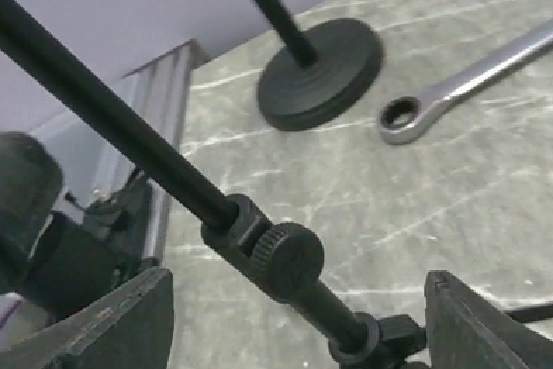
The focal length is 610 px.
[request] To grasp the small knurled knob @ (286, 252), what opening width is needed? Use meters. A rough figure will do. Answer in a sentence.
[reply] Width-wise, the small knurled knob @ (286, 252) comes in at 0.02 m.
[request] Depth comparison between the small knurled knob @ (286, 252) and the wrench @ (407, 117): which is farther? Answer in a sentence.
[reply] Given the small knurled knob @ (286, 252) and the wrench @ (407, 117), the farther one from the lens is the wrench.
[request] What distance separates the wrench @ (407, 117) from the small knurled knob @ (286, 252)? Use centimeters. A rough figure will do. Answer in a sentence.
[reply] Between the wrench @ (407, 117) and the small knurled knob @ (286, 252), the distance is 26 cm.
